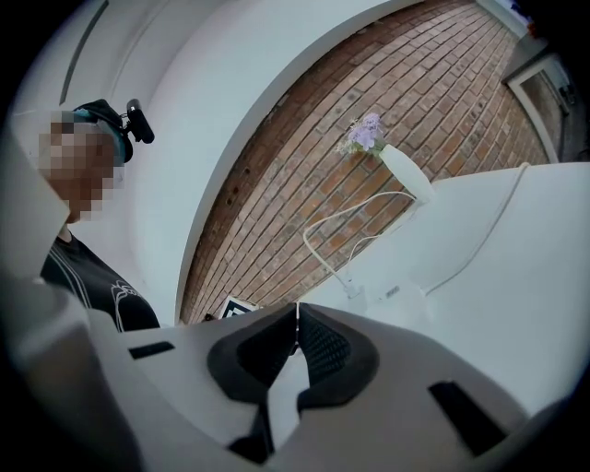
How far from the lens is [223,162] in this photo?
539 millimetres

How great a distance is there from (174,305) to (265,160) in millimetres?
1732

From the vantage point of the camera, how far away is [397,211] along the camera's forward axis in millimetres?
454

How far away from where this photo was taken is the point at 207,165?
531mm

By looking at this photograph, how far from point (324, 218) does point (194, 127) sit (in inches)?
31.82

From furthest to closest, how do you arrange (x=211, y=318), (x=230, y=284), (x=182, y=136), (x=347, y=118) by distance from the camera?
(x=211, y=318)
(x=230, y=284)
(x=182, y=136)
(x=347, y=118)

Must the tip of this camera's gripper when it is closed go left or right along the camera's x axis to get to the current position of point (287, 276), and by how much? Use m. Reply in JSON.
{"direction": "left", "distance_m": 0.042}

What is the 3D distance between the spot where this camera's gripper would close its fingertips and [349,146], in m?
0.48

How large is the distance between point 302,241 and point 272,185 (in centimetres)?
28.4

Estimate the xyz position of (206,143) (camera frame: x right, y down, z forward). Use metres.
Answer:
(-0.411, -0.422, 0.507)

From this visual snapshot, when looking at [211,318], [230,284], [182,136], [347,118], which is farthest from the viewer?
[211,318]

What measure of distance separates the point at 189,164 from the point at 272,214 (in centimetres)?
52.2

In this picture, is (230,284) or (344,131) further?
(230,284)

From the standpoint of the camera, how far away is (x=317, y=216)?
56.6 centimetres

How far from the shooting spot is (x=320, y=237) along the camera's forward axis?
58.2cm

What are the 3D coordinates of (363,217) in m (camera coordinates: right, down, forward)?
(0.256, -0.070, 0.504)

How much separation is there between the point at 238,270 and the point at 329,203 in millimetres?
654

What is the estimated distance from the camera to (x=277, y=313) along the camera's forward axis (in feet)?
0.30

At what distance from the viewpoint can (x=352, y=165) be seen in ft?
1.56

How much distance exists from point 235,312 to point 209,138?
697mm

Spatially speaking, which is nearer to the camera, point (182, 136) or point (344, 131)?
point (344, 131)

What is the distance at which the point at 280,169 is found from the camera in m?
0.57

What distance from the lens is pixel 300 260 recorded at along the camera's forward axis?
641 millimetres

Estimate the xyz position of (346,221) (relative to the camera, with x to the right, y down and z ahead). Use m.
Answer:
(0.194, -0.054, 0.531)

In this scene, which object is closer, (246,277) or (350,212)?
(350,212)

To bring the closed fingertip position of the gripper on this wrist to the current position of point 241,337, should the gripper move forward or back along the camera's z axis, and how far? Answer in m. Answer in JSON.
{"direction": "back", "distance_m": 0.050}

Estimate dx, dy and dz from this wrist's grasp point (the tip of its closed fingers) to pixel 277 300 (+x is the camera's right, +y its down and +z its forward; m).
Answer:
(-0.107, 0.323, 0.647)
